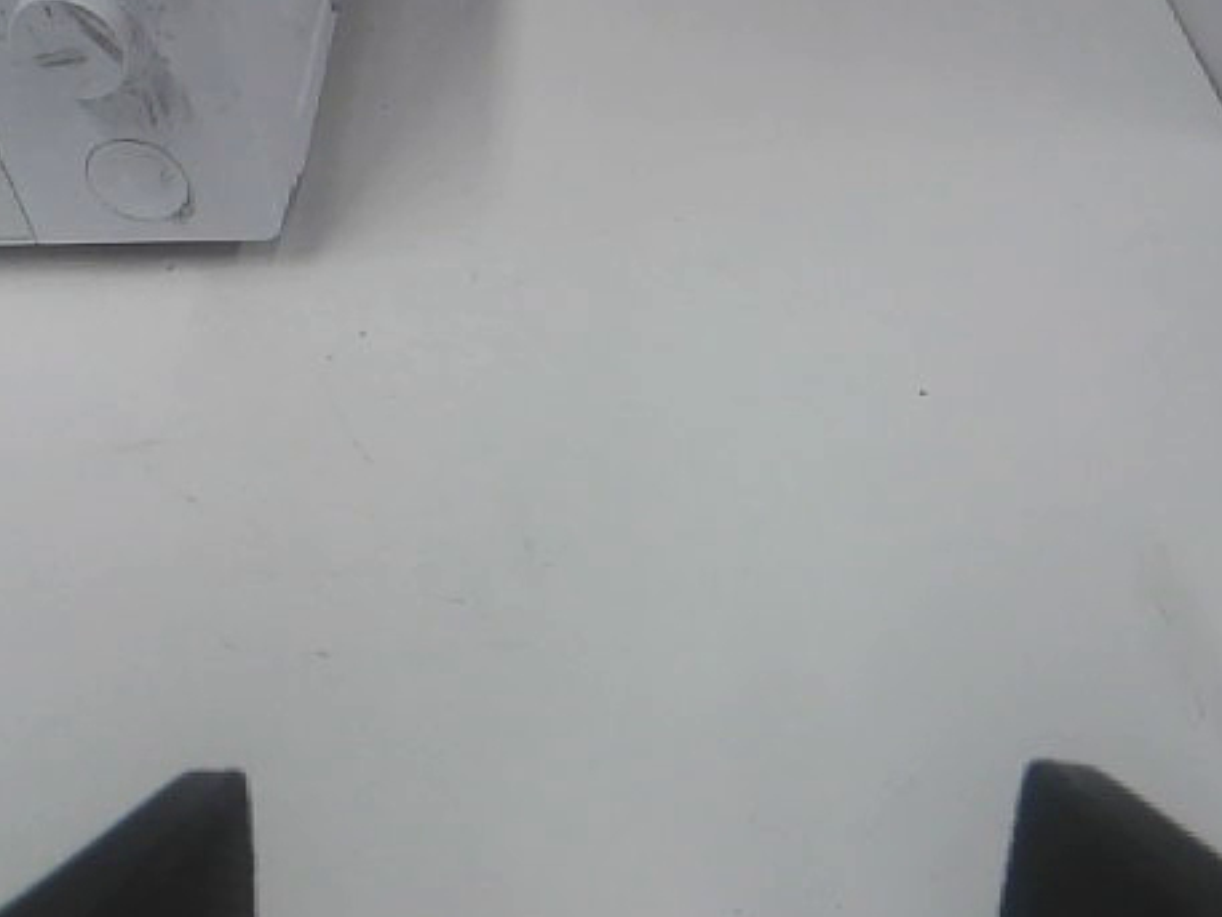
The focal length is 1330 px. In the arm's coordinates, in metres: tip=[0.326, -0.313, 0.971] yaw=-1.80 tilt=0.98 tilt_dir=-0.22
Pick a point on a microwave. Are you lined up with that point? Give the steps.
Microwave: pixel (44, 73)
Spot straight below the gripper: below the picture
Gap right in the picture ≈ -0.184 m
Gap up in the picture ≈ 0.328 m
Picture right, in the arm's axes = (cos(yaw), sin(yaw)) = (cos(-1.80), sin(-1.80)) = (-0.227, -0.974)
Picture up, in the arm's axes = (-sin(yaw), cos(yaw)) = (0.974, -0.227)
Move = gap right * picture right + gap up * picture up = -0.184 * (-0.227, -0.974) + 0.328 * (0.974, -0.227) = (0.361, 0.105) m
Goal = tip + move = (0.326, -0.313) + (0.361, 0.105) = (0.687, -0.208) m
Distance to move = sqrt(0.361^2 + 0.105^2) = 0.376 m
Lined up (within 0.02 m)? 0.376 >= 0.02, so no
